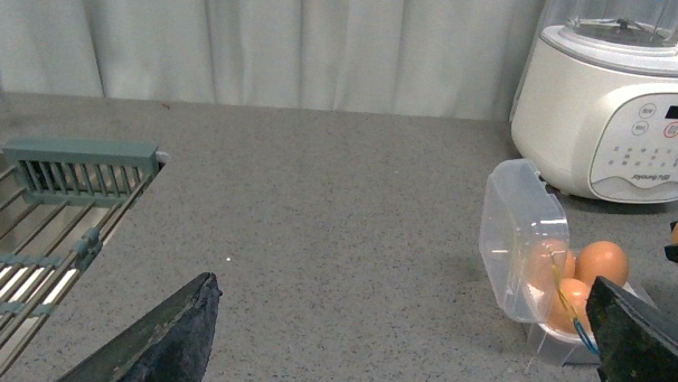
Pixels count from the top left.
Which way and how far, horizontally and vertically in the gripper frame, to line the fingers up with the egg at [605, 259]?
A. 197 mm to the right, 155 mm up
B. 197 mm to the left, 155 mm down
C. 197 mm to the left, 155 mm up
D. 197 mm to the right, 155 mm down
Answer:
D.
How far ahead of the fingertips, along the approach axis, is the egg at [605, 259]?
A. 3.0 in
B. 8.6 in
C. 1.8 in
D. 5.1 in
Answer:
B.
